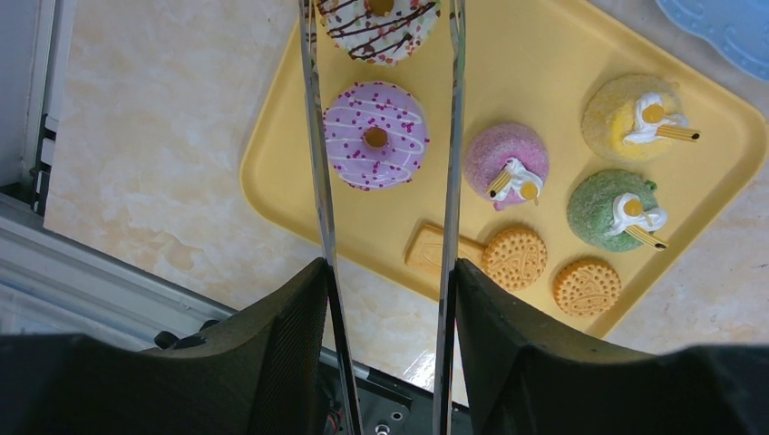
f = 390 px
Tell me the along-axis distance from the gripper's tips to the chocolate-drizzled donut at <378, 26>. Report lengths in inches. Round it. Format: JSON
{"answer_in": 6}
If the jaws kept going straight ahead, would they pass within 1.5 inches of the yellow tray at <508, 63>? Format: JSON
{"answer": false}
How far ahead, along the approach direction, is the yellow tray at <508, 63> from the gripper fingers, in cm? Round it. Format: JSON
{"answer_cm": 15}
